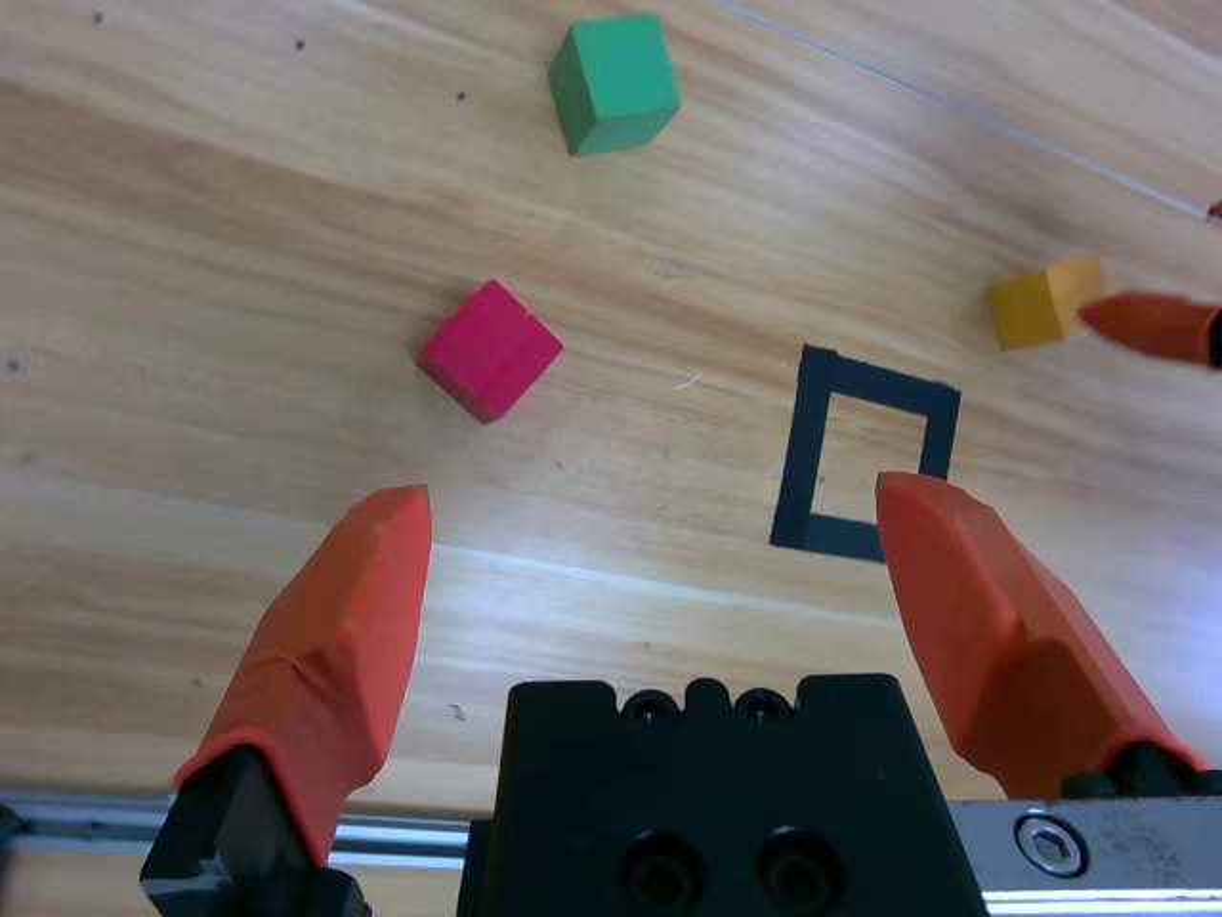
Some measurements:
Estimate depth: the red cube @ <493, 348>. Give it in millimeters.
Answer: 292 millimeters
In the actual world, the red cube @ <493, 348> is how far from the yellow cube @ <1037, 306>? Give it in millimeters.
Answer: 290 millimeters
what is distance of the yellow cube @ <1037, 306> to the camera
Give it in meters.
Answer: 0.391 meters
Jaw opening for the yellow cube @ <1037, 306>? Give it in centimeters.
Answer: 3.6 centimeters
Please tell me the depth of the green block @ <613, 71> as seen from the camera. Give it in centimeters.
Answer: 30.7 centimeters
